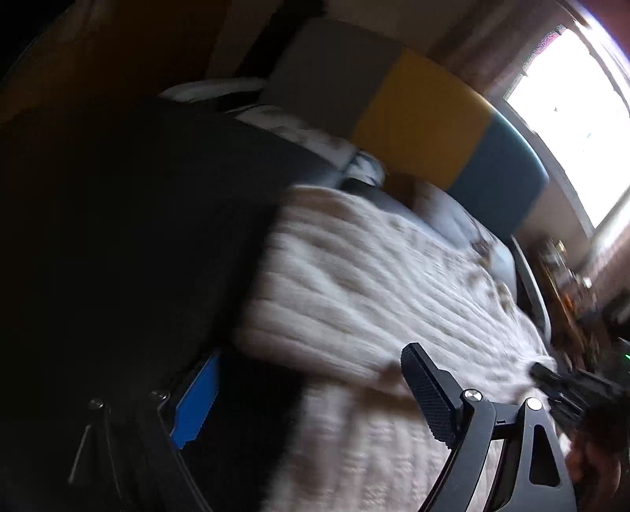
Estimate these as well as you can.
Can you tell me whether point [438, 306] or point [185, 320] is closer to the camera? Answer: Point [185, 320]
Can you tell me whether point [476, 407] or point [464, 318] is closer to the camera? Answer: Point [476, 407]
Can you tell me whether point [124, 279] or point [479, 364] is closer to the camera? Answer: Point [124, 279]
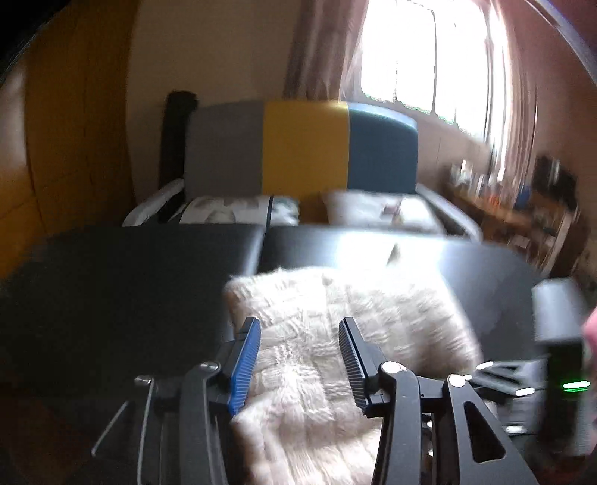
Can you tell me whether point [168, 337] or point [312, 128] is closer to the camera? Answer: Point [168, 337]
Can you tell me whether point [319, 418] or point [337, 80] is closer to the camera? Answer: Point [319, 418]
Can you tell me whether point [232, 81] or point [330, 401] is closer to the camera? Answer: Point [330, 401]
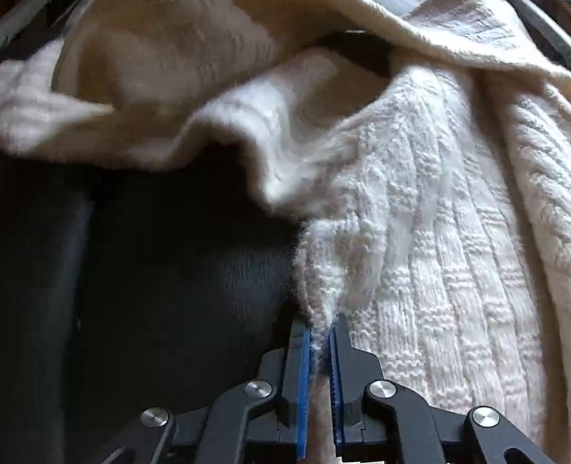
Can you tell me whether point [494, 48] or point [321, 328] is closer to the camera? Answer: Point [321, 328]
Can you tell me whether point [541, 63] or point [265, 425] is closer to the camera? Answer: Point [265, 425]
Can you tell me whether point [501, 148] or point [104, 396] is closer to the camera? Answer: Point [104, 396]
